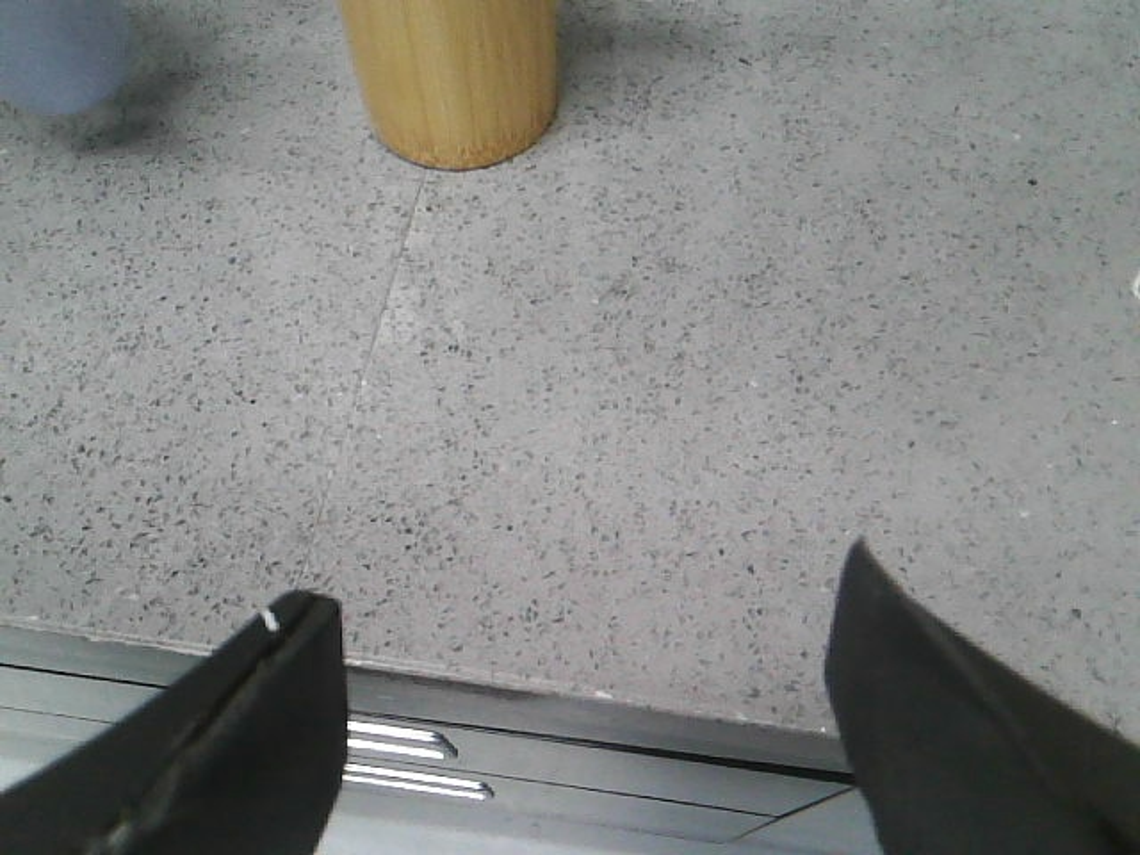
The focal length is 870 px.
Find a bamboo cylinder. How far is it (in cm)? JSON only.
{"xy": [456, 75], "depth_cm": 31.3}
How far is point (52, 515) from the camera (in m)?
0.284
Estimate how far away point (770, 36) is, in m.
0.390
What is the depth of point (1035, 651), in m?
0.256
